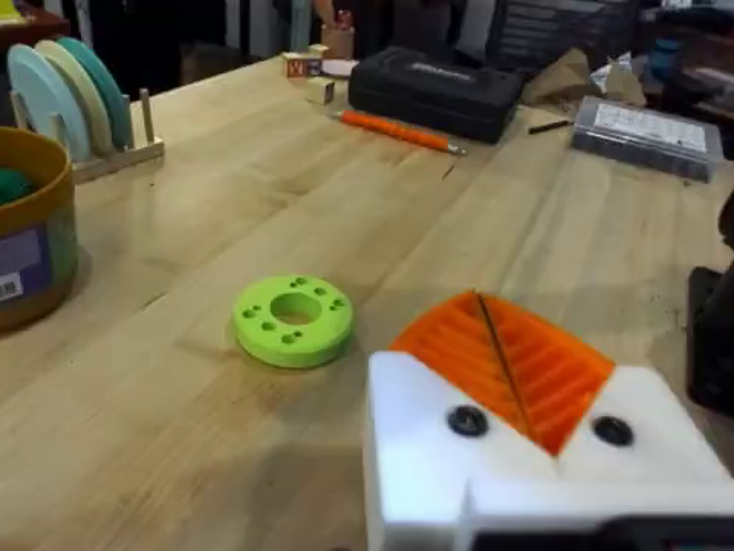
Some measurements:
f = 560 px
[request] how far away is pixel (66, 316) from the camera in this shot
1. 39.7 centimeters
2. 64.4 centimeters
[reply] 1
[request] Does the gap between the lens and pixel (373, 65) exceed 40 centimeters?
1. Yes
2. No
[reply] 1
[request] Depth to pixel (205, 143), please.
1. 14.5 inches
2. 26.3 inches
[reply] 2
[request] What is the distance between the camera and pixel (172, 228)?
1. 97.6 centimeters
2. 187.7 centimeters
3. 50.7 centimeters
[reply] 3
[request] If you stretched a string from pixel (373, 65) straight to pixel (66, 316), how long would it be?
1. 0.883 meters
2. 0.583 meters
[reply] 2
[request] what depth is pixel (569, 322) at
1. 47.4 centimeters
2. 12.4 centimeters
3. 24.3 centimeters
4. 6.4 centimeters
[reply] 1
